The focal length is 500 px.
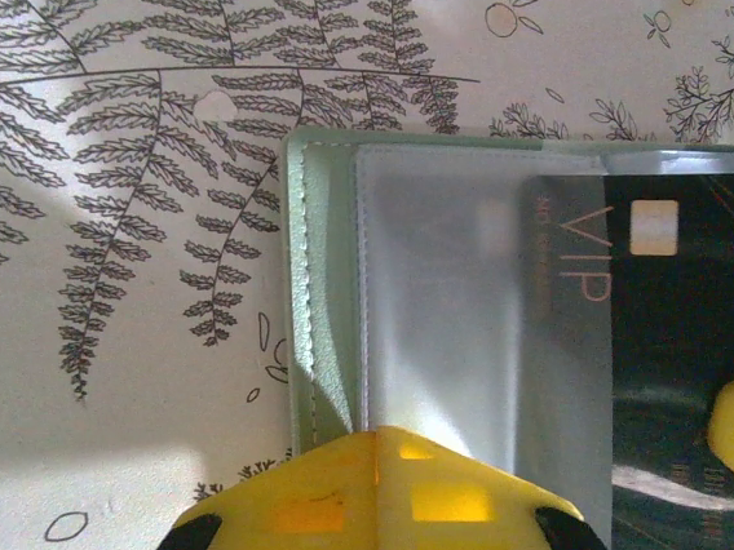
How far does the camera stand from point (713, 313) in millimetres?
105

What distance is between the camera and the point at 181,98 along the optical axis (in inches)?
3.48

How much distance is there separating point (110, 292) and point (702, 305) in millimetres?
116

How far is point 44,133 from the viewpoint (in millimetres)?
81

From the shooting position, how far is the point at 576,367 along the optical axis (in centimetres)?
10.9

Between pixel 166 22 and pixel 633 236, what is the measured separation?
10.0 centimetres

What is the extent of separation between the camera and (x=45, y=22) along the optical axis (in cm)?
8.1

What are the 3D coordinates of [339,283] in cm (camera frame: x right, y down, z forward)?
(-0.5, 0.2, 9.5)

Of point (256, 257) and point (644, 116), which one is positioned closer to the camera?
point (256, 257)

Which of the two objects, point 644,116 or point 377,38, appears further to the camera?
point 644,116

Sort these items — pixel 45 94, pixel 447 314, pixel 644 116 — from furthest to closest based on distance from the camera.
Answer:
pixel 644 116 → pixel 447 314 → pixel 45 94

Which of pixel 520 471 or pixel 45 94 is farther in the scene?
pixel 520 471

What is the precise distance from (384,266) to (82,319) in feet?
0.17

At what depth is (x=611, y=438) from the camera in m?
0.11

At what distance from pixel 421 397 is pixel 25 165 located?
8.1 cm

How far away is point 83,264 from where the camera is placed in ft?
0.27

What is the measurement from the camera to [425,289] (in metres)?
0.10

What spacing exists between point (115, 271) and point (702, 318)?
116 mm

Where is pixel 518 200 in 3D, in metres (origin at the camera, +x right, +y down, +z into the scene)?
(0.031, -0.015, 0.104)

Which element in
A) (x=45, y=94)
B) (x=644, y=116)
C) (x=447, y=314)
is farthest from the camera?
(x=644, y=116)

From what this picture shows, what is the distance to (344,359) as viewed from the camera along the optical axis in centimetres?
9.5

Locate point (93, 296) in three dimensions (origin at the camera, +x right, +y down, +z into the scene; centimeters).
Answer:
(-4.6, 0.4, 8.3)
